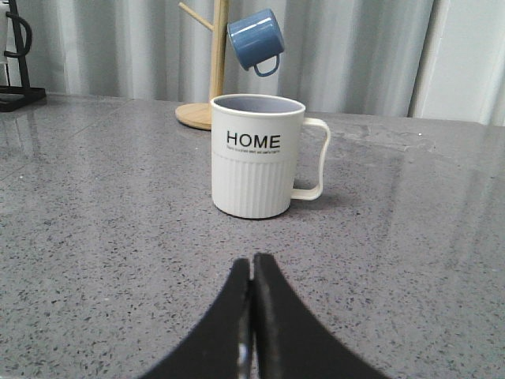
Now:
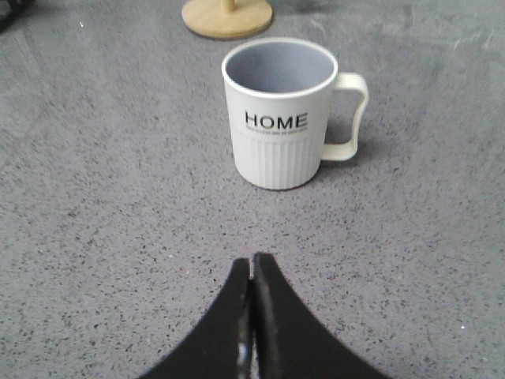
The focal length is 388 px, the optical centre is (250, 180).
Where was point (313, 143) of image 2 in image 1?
[284, 170]
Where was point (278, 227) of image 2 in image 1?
[249, 243]
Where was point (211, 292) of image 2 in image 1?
[179, 284]
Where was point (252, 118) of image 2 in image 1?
[232, 137]
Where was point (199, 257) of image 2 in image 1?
[169, 259]
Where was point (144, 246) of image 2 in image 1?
[115, 248]
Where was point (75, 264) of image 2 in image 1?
[42, 257]
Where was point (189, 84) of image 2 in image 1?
[176, 152]
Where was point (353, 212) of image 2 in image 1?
[320, 237]
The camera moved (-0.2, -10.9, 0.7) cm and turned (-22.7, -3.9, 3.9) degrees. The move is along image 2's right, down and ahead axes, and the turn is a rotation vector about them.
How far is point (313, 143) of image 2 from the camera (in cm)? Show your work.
Match in image 1: (284, 170)
Lens distortion: small
Without the rotation = (284, 170) rotated by (22.7, 3.9, -3.9) degrees = (309, 1)
Disparity in y = 1 - 143 = -142 px
Pixels from centre = 1 - 180 = -179 px
Depth = (focal length * move down - pixels from centre * move ahead) / disparity = (388 * (-10.9) - (-179) * 0.7) / (-142) = (-4229.2 - (-125.3)) / (-142) = -4103.9 / (-142) = 28.9 cm
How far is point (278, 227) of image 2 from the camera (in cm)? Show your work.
Match in image 1: (249, 243)
Lens distortion: small
Without the rotation = (249, 243) rotated by (22.7, 3.9, -3.9) degrees = (275, 86)
Disparity in y = 86 - 227 = -141 px
Pixels from centre = 86 - 180 = -94 px
Depth = (focal length * move down - pixels from centre * move ahead) / disparity = (388 * (-10.9) - (-94) * 0.7) / (-141) = (-4229.2 - (-65.8)) / (-141) = -4163.4 / (-141) = 29.5 cm
